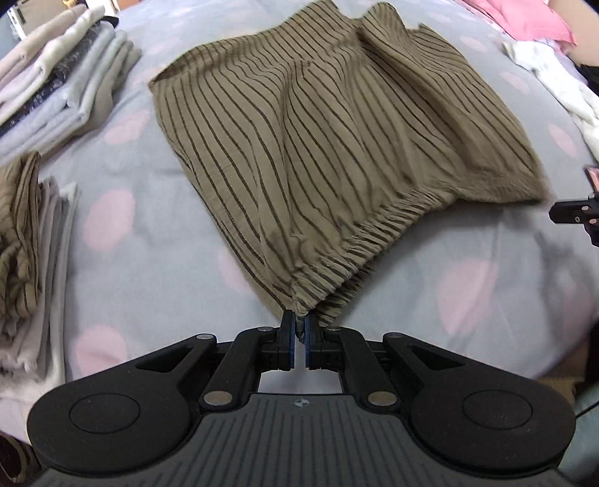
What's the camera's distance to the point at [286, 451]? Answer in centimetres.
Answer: Roughly 4.5 centimetres from the viewpoint.
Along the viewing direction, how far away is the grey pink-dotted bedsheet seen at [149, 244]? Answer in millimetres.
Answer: I'd say 239 millimetres.
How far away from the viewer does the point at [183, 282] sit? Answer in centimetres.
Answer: The camera is 22.3 centimetres from the point at [183, 282].
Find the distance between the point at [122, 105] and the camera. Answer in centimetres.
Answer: About 33.5 centimetres.
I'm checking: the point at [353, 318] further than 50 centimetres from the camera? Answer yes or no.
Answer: no
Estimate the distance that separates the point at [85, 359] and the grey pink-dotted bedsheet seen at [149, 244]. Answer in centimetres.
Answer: roughly 13.7 centimetres
